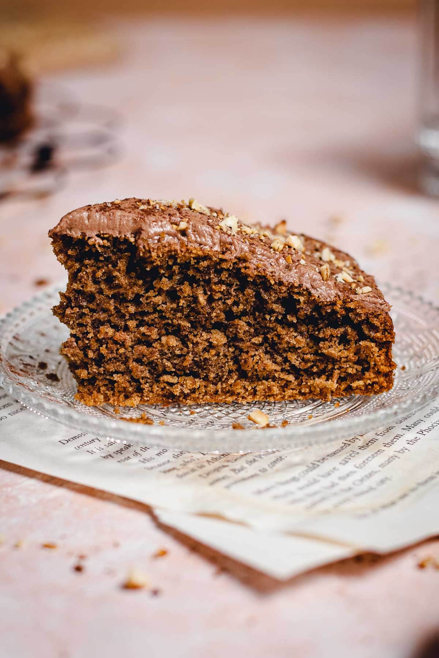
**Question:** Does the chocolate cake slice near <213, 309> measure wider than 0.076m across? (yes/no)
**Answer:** no

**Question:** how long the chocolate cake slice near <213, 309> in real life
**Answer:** 0.103m

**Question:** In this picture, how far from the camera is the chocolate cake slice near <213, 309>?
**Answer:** 0.357m

